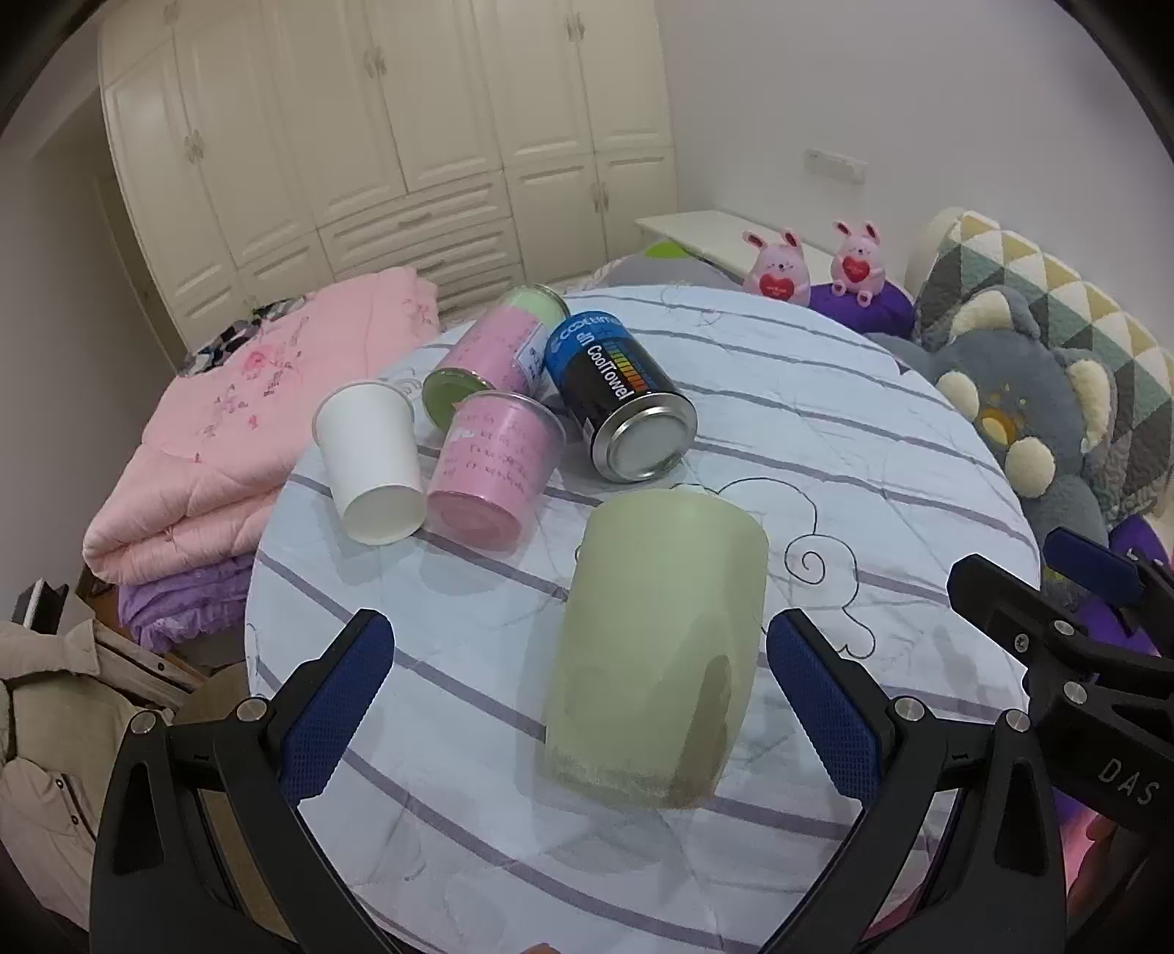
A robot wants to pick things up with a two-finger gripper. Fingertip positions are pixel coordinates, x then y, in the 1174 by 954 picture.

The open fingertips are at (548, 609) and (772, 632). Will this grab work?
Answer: Yes

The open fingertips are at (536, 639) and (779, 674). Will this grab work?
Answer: Yes

